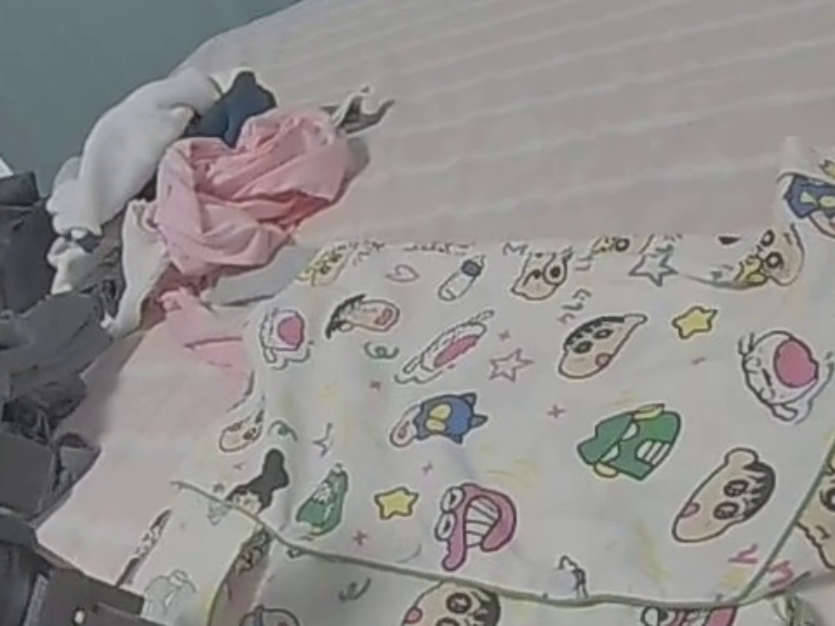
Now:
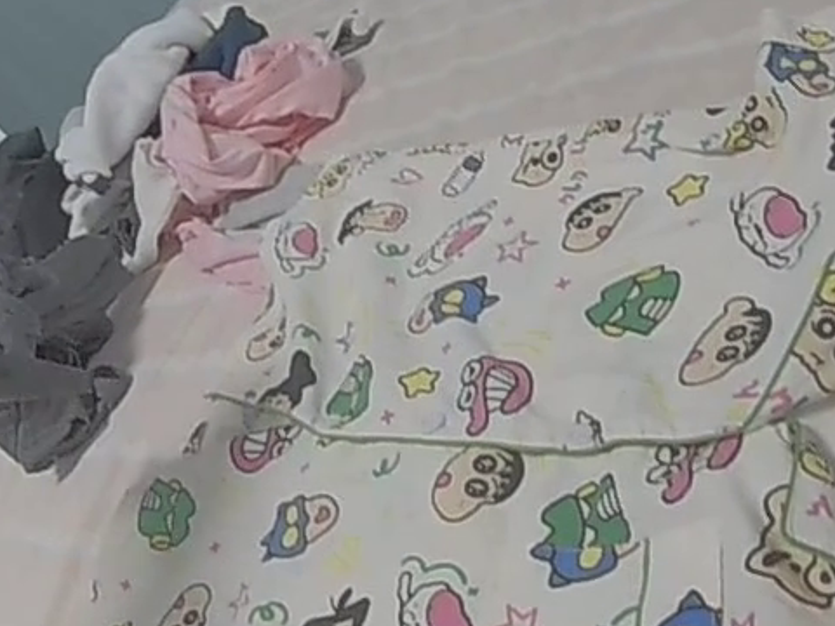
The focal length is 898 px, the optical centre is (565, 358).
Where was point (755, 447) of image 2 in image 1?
[750, 622]
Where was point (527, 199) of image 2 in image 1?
[526, 313]
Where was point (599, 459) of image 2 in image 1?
[581, 613]
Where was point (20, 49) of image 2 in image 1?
[29, 84]
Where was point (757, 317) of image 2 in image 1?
[760, 473]
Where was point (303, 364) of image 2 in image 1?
[277, 463]
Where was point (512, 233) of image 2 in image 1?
[506, 349]
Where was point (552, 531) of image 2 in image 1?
out of view
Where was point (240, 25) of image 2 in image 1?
[248, 91]
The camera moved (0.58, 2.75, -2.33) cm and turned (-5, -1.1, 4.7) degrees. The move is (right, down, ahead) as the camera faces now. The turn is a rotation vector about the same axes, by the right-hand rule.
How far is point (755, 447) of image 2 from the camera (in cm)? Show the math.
Same point in image 1: (750, 622)
Lens distortion: too large to triangulate
Estimated depth ≈ 34.8 cm
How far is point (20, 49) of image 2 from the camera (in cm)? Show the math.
Same point in image 1: (29, 84)
Lens distortion: too large to triangulate
Estimated depth ≈ 222.6 cm
